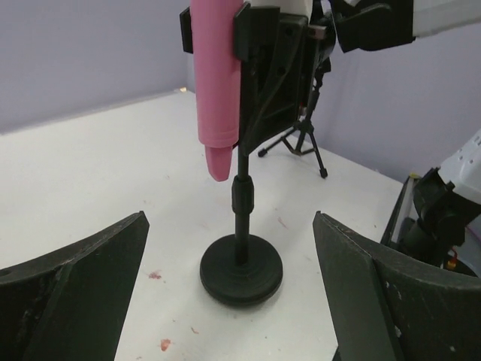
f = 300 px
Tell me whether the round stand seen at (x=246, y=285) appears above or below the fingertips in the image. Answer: below
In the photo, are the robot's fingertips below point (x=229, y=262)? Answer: no
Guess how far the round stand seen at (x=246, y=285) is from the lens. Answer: 0.360 m
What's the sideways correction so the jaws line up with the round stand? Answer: right: 0.011 m
